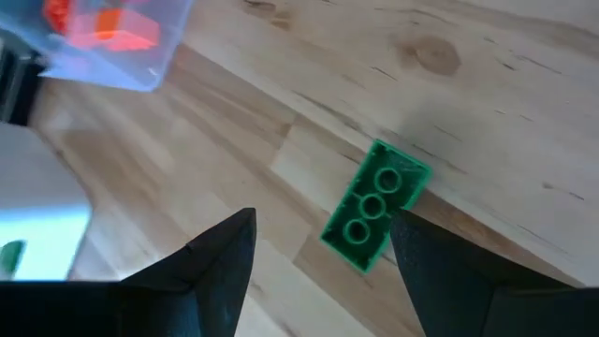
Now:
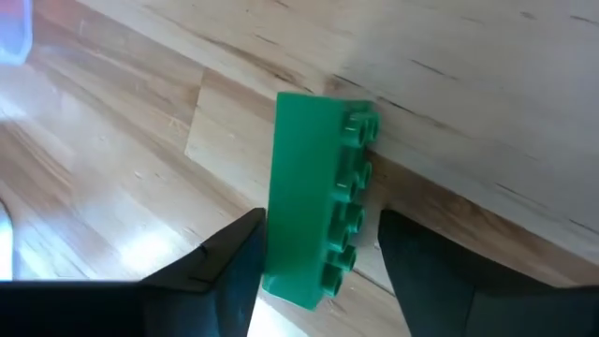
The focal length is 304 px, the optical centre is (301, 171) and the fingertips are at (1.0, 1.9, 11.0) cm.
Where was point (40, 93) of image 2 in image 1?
[157, 114]
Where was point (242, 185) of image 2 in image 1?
[312, 195]
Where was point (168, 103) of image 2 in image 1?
[264, 132]
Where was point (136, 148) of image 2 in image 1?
[230, 161]
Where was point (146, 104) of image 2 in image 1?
[246, 131]
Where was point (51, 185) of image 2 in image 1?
[143, 183]
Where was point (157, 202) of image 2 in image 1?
[238, 203]
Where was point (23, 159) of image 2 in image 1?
[124, 161]
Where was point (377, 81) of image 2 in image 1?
[412, 135]
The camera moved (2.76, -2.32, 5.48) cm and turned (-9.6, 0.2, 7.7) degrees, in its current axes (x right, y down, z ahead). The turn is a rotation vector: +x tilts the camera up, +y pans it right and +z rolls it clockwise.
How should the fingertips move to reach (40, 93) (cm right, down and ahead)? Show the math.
Same point in image 1: (157, 114)
Lens distortion: small
Corrected for the turn = (157, 114) rotated by (9.6, -0.2, -7.7) degrees = (140, 80)
Parallax in x = 140 - 40 = 100 px
Pixels from centre = 140 - 301 = -161 px
Depth = (focal length * move right - pixels from centre * move ahead) / parallax = (304 * 2.76 - (-161) * 5.48) / 100 = (839.04 - (-882.28)) / 100 = 1721.32 / 100 = 17.2 cm
Right of the camera ~ -15.0 cm
Down from the camera ~ -4.5 cm
Offset = (right, down, depth) - fingertips = (-15.0, -4.5, 17.2) - (1.0, 1.9, 11.0) = (-16.0, -6.4, 6.2) cm
Between the fingers? no
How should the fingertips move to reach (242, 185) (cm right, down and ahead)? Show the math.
Same point in image 1: (312, 195)
Lens distortion: small
Corrected for the turn = (312, 195) rotated by (9.6, -0.2, -7.7) degrees = (311, 142)
Parallax in x = 311 - 242 = 69 px
Pixels from centre = 311 - 301 = 10 px
Depth = (focal length * move right - pixels from centre * move ahead) / parallax = (304 * 2.76 - 10 * 5.48) / 69 = (839.04 - 54.8) / 69 = 784.24 / 69 = 11.4 cm
Right of the camera = (x - centre x) * depth / focal length = (242 - 301) * 11.4 / 304 = -2.2 cm
Down from the camera = (y - centre y) * depth / focal length = (185 - 171) * 11.4 / 304 = 0.5 cm
Offset = (right, down, depth) - fingertips = (-2.2, 0.5, 11.4) - (1.0, 1.9, 11.0) = (-3.2, -1.4, 0.4) cm
Between the fingers? maybe
